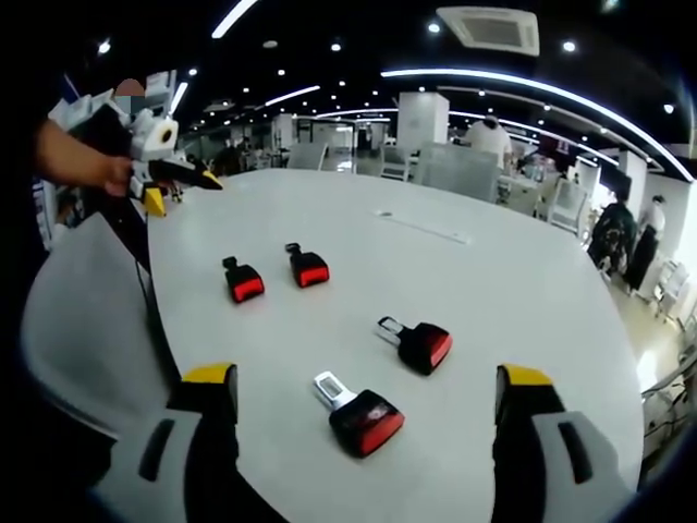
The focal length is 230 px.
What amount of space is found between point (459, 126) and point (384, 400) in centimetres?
718.2

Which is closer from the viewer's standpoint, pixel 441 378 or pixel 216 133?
pixel 441 378

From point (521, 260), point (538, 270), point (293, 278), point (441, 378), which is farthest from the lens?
point (521, 260)

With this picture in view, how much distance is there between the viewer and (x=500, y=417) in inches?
2.63

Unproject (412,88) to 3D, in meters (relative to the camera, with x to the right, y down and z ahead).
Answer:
(1.433, -4.589, 4.469)

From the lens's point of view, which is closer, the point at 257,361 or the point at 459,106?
the point at 257,361

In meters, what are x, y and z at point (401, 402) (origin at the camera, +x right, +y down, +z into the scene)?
(0.043, 0.129, 0.189)

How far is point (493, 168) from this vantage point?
0.924m

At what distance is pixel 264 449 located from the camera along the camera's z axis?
0.456 feet

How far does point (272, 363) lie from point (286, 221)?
0.440 meters

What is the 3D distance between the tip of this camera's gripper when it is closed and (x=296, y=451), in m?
0.109

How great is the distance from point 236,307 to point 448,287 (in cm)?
32.6

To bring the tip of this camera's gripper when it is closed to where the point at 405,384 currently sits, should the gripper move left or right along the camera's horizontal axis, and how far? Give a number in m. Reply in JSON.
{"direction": "right", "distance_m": 0.046}

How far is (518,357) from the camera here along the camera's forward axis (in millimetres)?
221

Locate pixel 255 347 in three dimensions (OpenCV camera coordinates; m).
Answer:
(-0.118, 0.093, 0.239)

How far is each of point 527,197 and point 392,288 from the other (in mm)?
2961

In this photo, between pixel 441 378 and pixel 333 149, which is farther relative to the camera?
pixel 333 149

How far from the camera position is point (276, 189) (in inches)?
38.52

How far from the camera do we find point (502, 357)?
225 mm

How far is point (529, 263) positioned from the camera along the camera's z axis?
0.439m

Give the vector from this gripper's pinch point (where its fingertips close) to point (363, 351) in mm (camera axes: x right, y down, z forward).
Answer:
(4, 32, 120)

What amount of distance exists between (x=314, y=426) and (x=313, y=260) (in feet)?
0.795

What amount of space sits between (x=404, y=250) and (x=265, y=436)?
0.402 meters

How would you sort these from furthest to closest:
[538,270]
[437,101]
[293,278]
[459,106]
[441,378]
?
[459,106] > [437,101] > [538,270] > [293,278] > [441,378]

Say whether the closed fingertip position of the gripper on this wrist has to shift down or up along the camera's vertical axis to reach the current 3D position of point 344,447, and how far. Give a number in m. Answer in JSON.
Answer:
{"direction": "down", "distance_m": 0.089}

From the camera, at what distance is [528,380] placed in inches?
2.82

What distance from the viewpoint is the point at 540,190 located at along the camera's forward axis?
1978 mm
